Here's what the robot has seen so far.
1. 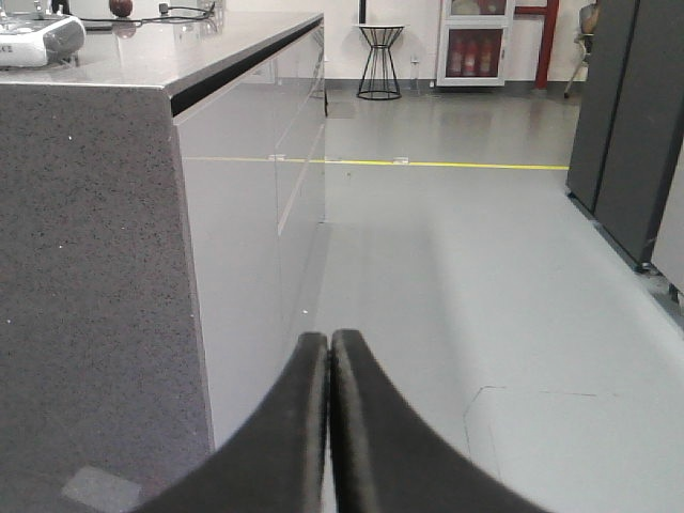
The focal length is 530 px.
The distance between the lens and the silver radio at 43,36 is 2.1 feet.
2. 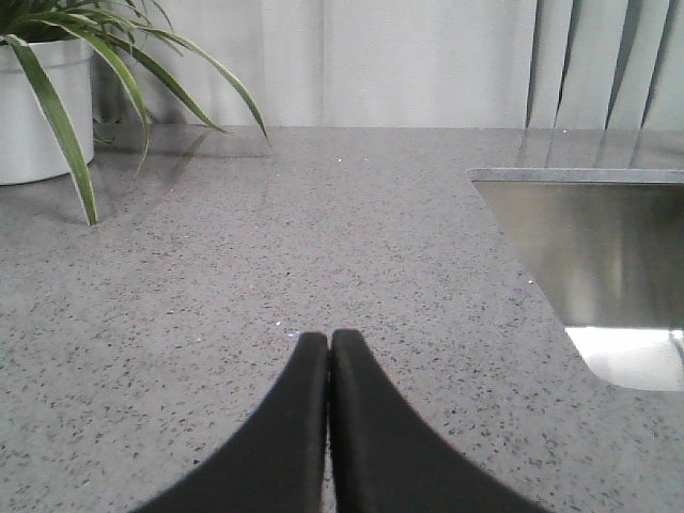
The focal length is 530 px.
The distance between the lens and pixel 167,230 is 1.4 feet.
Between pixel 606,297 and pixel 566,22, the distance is 1.1 feet.
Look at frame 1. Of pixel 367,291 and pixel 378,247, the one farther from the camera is pixel 378,247.
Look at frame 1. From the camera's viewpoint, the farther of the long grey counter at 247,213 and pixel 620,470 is pixel 620,470.
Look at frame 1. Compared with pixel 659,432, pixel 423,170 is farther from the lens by 6.4 feet.
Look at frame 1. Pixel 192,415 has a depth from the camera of 2.4 feet.
